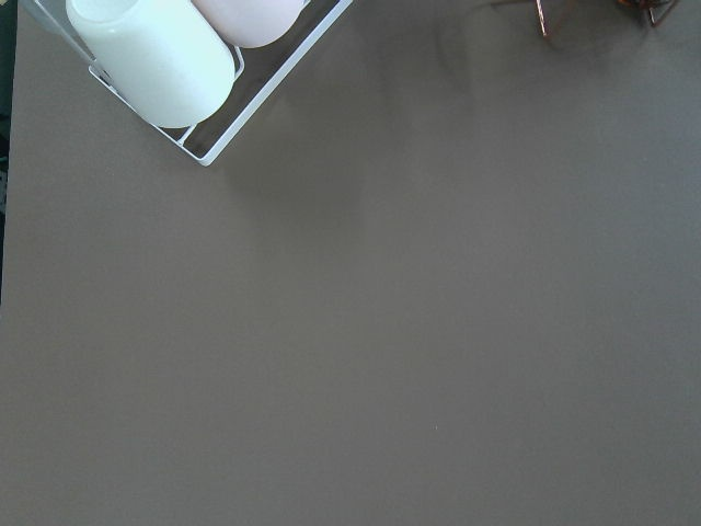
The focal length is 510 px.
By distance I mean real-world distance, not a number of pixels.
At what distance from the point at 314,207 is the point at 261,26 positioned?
13.5cm

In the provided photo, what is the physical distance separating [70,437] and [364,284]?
0.829 ft

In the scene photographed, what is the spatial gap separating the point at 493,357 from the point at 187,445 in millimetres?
239

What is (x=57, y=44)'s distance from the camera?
1.436ft

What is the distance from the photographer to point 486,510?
1.204ft

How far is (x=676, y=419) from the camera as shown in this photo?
1.215ft

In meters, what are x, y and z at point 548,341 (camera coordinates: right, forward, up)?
(0.148, 0.383, -0.057)

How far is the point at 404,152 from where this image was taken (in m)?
0.410

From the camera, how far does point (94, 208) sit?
0.414m

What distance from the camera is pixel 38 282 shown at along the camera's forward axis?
1.334 feet

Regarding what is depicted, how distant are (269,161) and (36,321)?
8.81 inches

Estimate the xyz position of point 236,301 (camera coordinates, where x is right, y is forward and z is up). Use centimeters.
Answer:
(-9.0, 39.8, -2.8)

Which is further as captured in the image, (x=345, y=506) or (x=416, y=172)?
(x=416, y=172)

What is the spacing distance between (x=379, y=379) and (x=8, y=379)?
28.9 centimetres

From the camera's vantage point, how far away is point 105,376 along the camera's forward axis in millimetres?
393

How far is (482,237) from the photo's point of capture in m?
0.397

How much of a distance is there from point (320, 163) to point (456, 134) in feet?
0.368

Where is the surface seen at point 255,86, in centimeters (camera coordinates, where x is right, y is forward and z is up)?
(-7.8, 41.6, 14.7)

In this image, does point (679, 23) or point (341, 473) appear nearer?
point (341, 473)

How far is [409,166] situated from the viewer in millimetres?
408
